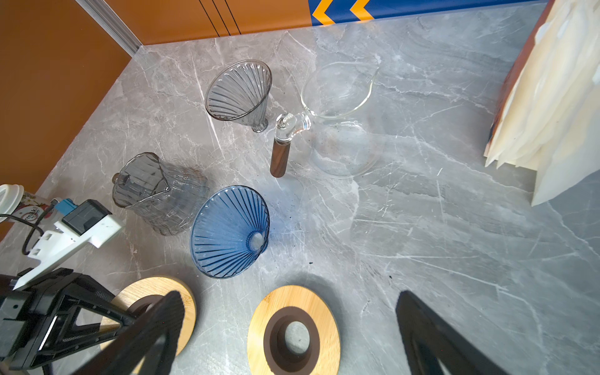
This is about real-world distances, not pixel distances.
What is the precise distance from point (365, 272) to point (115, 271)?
1.295 ft

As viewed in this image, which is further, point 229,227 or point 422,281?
point 229,227

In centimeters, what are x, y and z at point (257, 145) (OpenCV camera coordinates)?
(-6.3, -6.0, 37.0)

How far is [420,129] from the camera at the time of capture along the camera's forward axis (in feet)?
0.973

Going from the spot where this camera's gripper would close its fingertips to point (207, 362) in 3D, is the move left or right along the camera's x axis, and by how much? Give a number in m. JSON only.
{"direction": "left", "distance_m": 0.102}

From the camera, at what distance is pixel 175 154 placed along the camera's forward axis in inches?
16.54

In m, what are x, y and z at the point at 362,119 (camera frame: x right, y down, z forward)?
(0.109, -0.091, 0.330)

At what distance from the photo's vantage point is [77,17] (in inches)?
22.69

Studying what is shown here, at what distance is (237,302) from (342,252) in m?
0.149

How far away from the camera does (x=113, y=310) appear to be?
0.233 m

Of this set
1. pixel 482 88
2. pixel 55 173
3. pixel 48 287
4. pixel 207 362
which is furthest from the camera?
pixel 55 173

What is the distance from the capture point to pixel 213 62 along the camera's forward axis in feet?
1.680

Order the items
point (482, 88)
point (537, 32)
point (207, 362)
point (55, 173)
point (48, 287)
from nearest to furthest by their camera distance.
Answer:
point (537, 32), point (48, 287), point (207, 362), point (482, 88), point (55, 173)

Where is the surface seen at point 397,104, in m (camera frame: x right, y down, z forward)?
(0.160, -0.111, 0.323)

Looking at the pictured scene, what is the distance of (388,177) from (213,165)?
0.289 m

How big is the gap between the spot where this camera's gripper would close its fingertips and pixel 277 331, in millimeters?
170

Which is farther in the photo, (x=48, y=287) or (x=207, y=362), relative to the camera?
(x=207, y=362)

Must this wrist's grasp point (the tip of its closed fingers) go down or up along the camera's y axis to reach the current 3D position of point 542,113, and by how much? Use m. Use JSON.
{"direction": "up", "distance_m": 0.110}

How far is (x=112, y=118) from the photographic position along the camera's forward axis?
543mm

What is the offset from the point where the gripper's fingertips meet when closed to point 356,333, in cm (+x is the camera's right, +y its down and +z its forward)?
(6.9, 10.2, 13.0)

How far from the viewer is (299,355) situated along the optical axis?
221mm

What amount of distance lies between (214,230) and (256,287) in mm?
89

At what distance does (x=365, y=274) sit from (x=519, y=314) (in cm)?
13.7

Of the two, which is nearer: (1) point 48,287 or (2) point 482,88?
(1) point 48,287

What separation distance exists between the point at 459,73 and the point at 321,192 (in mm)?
267

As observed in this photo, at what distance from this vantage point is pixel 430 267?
0.754ft

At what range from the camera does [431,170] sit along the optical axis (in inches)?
10.66
